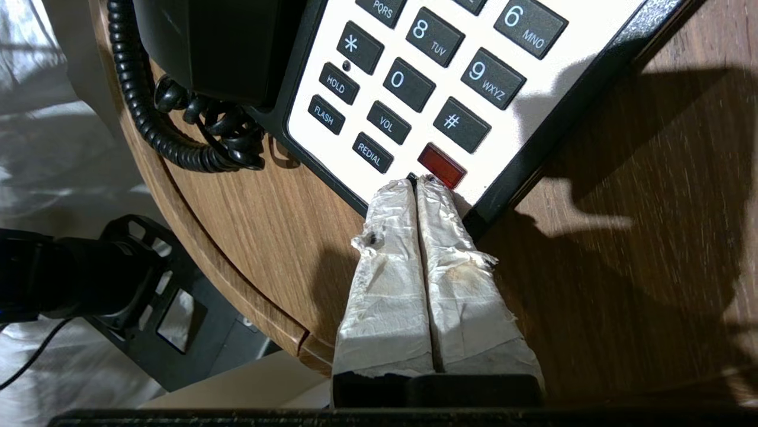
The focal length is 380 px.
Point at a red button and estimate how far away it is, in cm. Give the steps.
Pixel: (441, 165)
Opposite edges: (423, 150), (459, 181)
Apparent span = √((459 - 423)² + (181 - 150)²) = 48 px
Physical span ≈ 1.5 cm
Depth = focal length × physical span / apparent span = 380 × 1.5 / 48 = 11.9 cm
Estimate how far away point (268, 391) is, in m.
0.258
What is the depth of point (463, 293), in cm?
8.7
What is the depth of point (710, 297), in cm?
12.5
